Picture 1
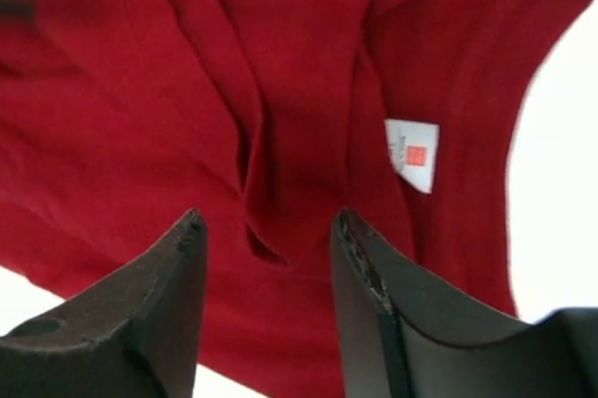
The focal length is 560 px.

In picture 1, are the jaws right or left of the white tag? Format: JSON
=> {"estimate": "left"}
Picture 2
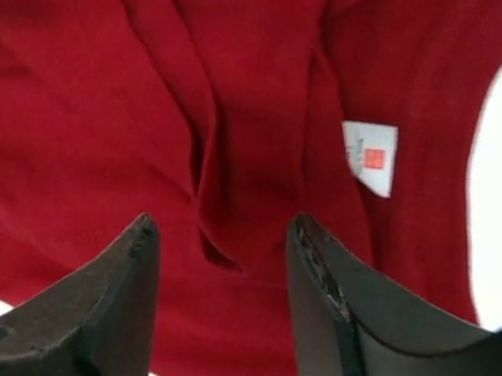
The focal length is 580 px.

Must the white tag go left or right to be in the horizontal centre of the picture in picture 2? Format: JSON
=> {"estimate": "left"}
